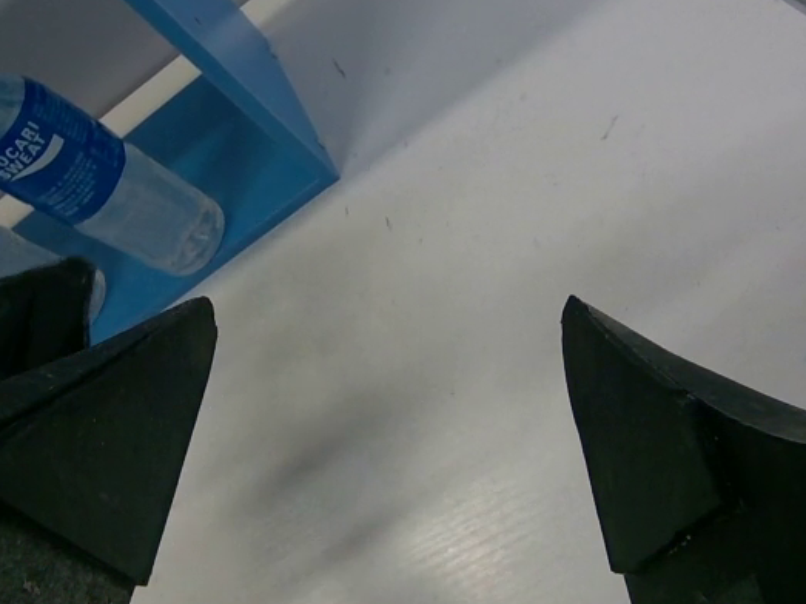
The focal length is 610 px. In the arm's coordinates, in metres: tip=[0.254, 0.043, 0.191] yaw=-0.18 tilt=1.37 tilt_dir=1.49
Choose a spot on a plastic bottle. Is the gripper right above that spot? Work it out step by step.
Plastic bottle: at (88, 176)
Spot straight below the gripper: (566, 432)
Offset right in the picture ≈ -0.230 m
Offset up in the picture ≈ 0.140 m
Picture right, in the arm's axes = (cos(yaw), sin(yaw)) = (cos(-0.18), sin(-0.18)) = (0.984, -0.179)
Picture up, in the arm's axes = (-sin(yaw), cos(yaw)) = (0.179, 0.984)
Move = offset right × picture right + offset up × picture up = -0.230 × (0.984, -0.179) + 0.140 × (0.179, 0.984) = (-0.201, 0.179) m
New position = tip + move = (0.254, 0.043) + (-0.201, 0.179) = (0.053, 0.222) m
Length of the move = √((-0.201)² + 0.179²) = 0.269 m
Lined up (within 0.02 m)? 0.269 ≥ 0.02, so no
